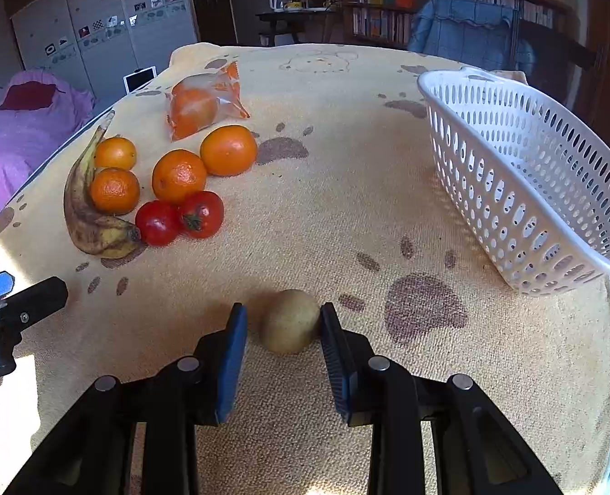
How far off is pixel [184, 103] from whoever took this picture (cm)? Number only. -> 22.5
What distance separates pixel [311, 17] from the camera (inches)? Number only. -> 63.7
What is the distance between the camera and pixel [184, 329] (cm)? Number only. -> 13.0
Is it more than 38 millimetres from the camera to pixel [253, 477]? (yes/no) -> Yes
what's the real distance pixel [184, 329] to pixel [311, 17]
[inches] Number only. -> 91.9
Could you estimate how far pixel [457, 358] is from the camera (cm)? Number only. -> 11.3
